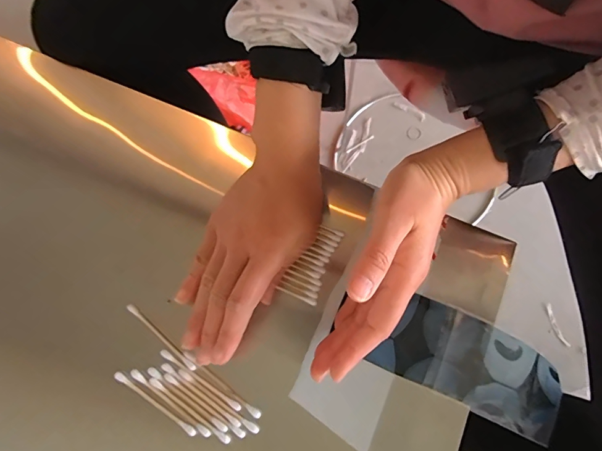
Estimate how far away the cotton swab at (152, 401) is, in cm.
27.8
